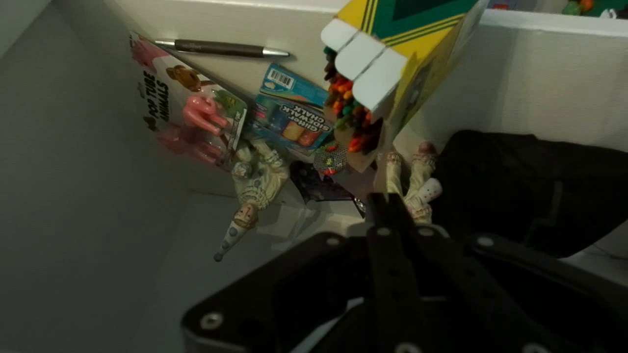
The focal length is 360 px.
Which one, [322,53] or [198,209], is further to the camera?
[198,209]

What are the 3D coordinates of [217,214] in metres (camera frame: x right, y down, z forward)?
(-0.186, 0.068, 0.671)

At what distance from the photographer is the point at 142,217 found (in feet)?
1.838

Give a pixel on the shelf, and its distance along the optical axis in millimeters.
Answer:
(530, 83), 323 millimeters

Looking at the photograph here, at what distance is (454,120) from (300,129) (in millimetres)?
164

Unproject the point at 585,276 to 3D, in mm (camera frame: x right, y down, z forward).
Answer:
(77, 28, 103)

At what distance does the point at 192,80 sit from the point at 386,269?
1.125ft

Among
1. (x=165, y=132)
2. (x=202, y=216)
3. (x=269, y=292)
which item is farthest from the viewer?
(x=202, y=216)

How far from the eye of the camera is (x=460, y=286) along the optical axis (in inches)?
3.62

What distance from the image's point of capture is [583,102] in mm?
331

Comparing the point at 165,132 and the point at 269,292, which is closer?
the point at 269,292

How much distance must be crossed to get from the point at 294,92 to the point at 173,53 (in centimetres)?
13.4

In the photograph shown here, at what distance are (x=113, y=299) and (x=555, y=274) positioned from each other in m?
0.579

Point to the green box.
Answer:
(422, 29)

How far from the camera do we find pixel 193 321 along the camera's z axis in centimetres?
8.4

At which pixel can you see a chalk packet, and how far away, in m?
(294, 115), 0.380 m

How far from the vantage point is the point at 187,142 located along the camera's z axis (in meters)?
0.445

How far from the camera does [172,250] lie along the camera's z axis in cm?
64.6

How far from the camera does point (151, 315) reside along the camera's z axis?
0.602 m

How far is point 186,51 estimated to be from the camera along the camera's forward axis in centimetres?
35.8
